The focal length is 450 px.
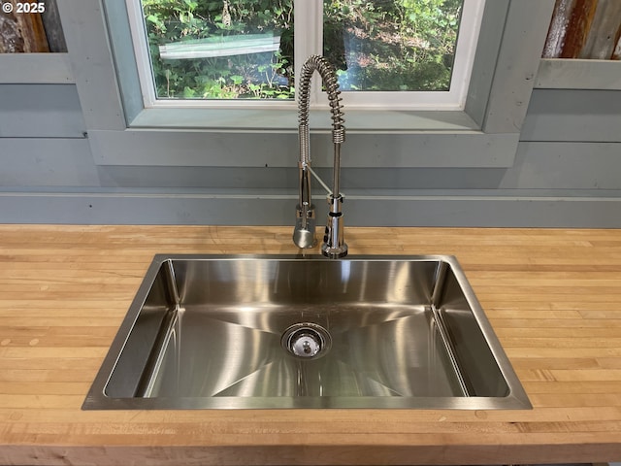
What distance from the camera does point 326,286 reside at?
1104 mm

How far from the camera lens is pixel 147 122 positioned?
114cm

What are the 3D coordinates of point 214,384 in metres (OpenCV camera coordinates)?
(-0.20, 0.32, 0.93)

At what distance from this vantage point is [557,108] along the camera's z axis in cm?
111

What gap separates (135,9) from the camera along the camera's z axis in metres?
1.12

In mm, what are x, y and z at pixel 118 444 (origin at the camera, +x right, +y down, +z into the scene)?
(-274, 302, 642)

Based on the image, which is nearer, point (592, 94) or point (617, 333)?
point (617, 333)

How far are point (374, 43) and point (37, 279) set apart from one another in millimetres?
1007

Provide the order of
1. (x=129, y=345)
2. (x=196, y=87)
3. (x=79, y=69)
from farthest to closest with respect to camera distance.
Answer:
1. (x=196, y=87)
2. (x=79, y=69)
3. (x=129, y=345)

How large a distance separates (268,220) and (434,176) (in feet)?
1.50

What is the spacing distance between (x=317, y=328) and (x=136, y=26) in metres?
0.88

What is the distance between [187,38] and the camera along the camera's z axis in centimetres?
118

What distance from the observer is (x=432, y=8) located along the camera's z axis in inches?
45.9

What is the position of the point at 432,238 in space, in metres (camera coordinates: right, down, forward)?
(0.32, 0.01, 1.17)

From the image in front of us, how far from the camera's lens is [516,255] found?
1.11 metres

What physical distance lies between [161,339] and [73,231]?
418 mm

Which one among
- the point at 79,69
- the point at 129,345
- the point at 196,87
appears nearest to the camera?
the point at 129,345

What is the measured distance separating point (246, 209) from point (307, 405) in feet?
2.03

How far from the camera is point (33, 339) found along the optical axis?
828 mm

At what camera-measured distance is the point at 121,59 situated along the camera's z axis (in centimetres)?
107

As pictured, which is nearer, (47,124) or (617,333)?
(617,333)

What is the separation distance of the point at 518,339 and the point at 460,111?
67cm

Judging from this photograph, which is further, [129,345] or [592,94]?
[592,94]
